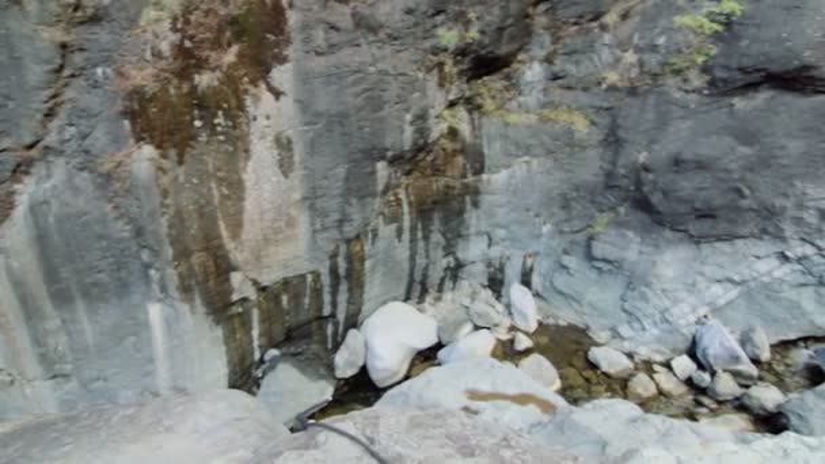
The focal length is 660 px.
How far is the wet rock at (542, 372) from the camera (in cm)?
445.3
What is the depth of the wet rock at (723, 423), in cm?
402.3
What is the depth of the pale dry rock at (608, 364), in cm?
455.9
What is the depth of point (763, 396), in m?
4.11
